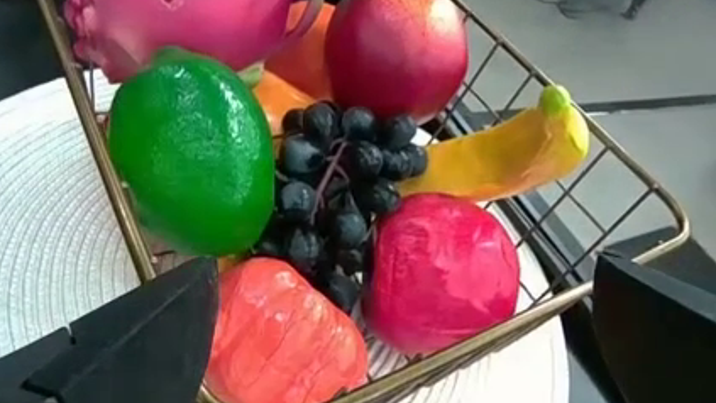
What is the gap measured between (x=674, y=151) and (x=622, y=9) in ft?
4.189

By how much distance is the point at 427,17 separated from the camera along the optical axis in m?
0.265

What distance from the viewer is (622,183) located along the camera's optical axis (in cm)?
198.9

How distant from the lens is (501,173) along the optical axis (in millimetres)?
267

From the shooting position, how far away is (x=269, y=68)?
12.57 inches

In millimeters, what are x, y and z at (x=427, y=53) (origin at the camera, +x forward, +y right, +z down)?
(266, 34, -72)

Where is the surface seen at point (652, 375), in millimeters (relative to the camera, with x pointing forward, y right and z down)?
(86, 47, 27)

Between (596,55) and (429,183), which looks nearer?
(429,183)

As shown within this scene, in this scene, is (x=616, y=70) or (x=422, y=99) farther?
(x=616, y=70)

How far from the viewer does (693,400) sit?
78 millimetres

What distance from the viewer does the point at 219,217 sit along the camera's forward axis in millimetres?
205

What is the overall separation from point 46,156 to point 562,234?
32.8 centimetres

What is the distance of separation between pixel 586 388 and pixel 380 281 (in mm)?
156

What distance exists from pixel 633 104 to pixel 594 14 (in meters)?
0.839

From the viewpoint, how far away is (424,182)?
0.287m

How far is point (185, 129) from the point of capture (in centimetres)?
20.0

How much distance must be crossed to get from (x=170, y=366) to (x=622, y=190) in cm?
211.1

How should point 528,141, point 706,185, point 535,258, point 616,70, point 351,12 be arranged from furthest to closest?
point 616,70, point 706,185, point 535,258, point 351,12, point 528,141

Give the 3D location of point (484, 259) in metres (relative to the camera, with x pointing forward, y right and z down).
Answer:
(0.248, 0.057, 0.026)

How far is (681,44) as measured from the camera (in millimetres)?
3108

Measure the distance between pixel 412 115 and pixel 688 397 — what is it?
0.712 feet

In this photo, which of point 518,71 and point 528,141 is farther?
point 518,71

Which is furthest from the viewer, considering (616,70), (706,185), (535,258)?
(616,70)
